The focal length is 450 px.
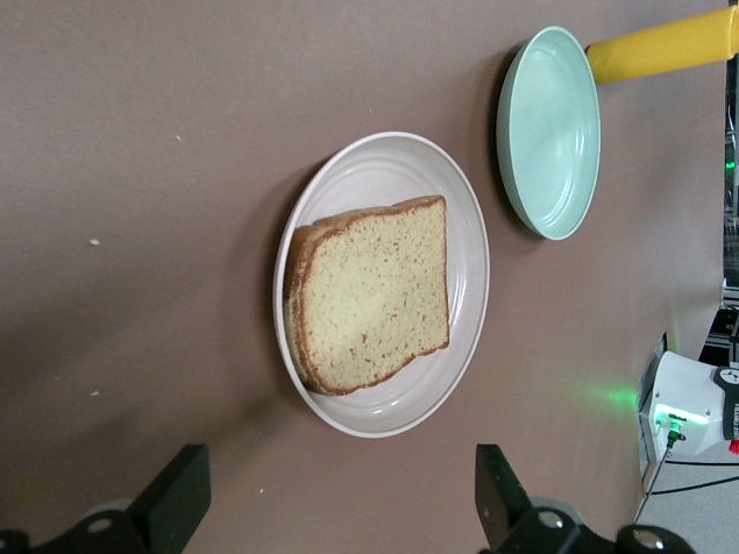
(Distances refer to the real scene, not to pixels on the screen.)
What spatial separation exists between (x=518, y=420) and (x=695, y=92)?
843 millimetres

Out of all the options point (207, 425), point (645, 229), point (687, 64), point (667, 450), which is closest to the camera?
point (207, 425)

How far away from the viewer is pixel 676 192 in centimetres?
86.6

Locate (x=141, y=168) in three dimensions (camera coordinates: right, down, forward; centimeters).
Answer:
(-10.4, -5.0, 20.6)

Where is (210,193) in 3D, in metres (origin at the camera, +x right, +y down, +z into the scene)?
(-0.081, -0.042, 0.229)

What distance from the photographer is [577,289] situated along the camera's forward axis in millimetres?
564

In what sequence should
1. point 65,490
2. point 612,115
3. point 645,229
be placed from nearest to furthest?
1. point 65,490
2. point 612,115
3. point 645,229

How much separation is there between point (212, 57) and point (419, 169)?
0.150 m

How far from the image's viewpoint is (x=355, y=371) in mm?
274

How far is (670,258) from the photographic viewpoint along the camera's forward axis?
2.886 ft

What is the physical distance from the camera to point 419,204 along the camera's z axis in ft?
0.991

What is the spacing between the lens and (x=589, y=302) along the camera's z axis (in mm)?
592

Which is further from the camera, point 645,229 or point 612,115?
point 645,229

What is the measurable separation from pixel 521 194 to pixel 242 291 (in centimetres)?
26.7

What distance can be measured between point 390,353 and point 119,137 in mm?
195

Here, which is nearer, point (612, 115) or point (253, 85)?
point (253, 85)

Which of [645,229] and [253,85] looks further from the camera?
[645,229]

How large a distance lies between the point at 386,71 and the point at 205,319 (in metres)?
0.202

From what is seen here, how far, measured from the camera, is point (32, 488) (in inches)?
7.31

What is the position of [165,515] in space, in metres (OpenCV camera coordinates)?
(-0.054, 0.063, 0.118)

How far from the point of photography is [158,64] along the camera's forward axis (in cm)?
20.7

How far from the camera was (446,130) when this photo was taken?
35.7cm

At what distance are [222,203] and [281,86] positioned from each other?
0.075m
